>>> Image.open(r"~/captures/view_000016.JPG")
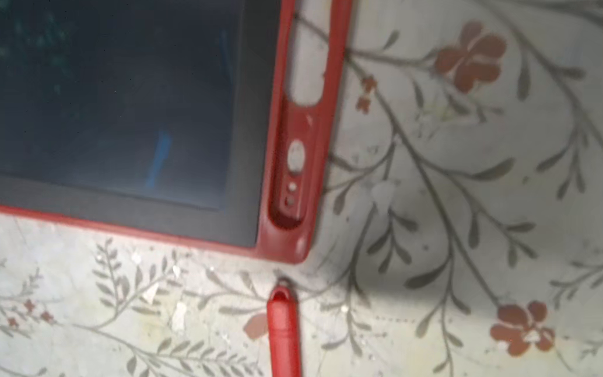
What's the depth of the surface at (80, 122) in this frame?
About 10.8 cm
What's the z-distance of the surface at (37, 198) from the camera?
About 11.4 cm
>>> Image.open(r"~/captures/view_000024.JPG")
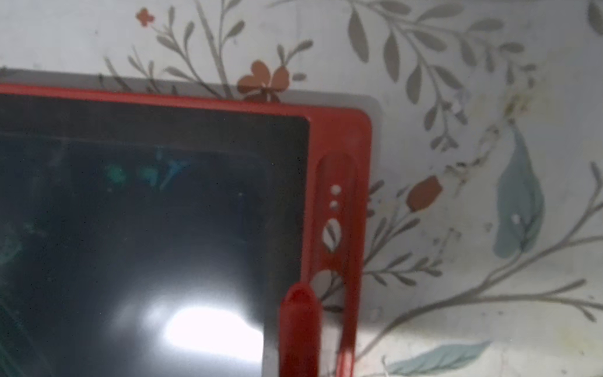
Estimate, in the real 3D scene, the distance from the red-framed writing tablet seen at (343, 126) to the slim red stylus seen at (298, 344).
About 4.9 cm
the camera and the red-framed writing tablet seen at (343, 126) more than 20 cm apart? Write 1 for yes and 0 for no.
0
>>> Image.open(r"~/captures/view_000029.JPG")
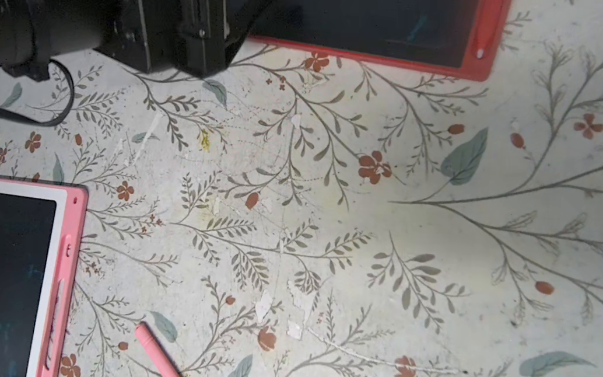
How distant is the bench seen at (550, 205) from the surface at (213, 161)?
About 20.0 cm
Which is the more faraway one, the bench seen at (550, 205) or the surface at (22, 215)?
The surface at (22, 215)
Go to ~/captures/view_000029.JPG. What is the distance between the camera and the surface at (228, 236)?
About 25.5 cm
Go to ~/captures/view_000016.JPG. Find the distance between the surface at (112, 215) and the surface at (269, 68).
About 6.0 cm
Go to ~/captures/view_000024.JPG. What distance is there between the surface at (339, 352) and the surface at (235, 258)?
About 3.9 cm
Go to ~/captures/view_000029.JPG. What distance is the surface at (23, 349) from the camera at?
About 29.1 cm
